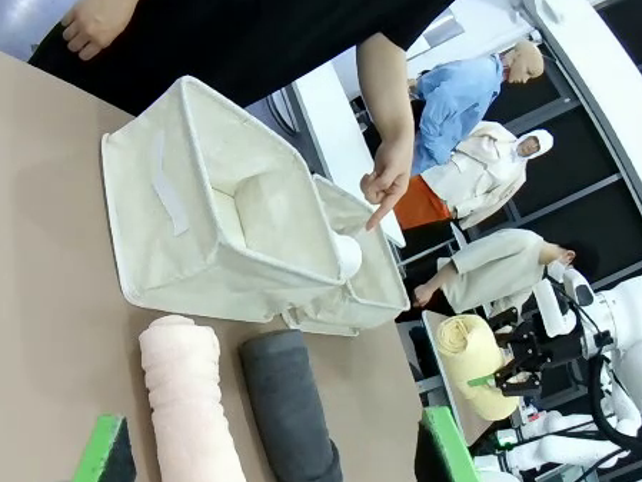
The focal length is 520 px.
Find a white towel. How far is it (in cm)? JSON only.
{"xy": [203, 479], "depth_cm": 41.8}
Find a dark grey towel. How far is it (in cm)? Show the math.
Location: (302, 452)
Opposite edges: (257, 426), (320, 407)
Size in the image = √((320 - 257)² + (426 - 407)²) = 66 px
True size ≈ 7.8 cm
Distance = focal length × true size / size in the image = 520 × 7.8 / 66 = 61.5 cm
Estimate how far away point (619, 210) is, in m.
3.46
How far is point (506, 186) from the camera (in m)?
2.97
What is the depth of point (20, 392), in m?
0.37
